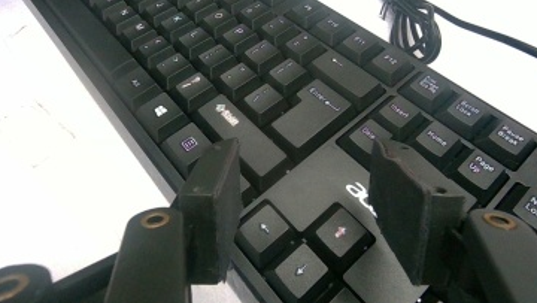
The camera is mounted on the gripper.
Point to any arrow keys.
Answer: (x=299, y=254)
